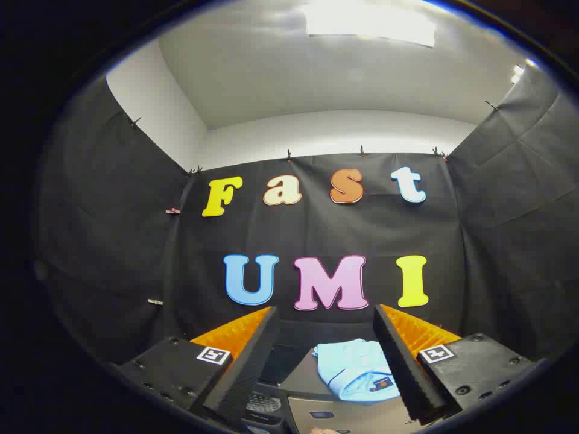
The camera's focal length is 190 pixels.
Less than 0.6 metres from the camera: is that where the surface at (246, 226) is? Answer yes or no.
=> no
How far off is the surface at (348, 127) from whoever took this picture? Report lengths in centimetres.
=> approx. 179.0 centimetres
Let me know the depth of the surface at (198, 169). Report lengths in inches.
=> approx. 56.0 inches
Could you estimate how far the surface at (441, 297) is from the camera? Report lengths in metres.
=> approx. 0.629 metres
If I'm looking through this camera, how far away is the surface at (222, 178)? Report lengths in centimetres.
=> approx. 133.4 centimetres
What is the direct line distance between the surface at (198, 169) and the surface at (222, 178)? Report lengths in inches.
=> approx. 11.8 inches
